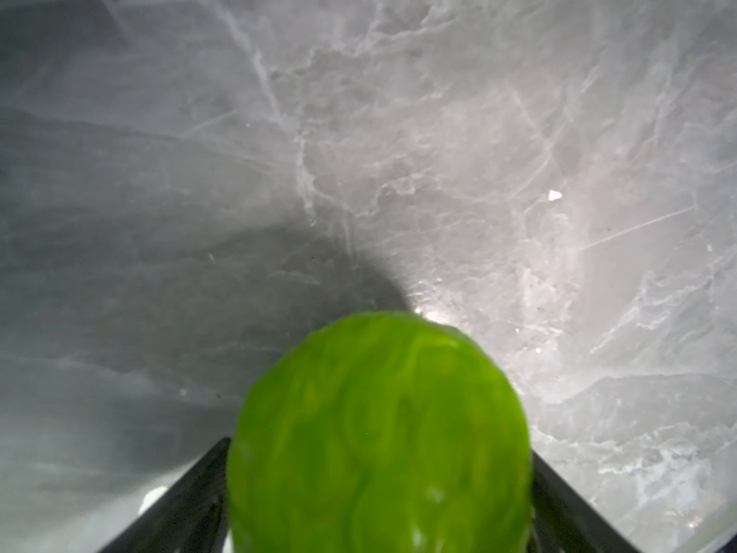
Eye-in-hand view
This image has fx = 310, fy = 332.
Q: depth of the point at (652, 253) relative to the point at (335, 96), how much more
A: 1.8 in
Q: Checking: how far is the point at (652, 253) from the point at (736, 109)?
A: 2.9 in
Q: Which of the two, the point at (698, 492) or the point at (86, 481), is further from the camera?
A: the point at (698, 492)
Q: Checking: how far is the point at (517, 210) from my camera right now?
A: 4.6 in
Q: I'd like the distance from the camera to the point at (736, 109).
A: 5.5 in
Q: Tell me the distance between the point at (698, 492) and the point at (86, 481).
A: 12.5 in
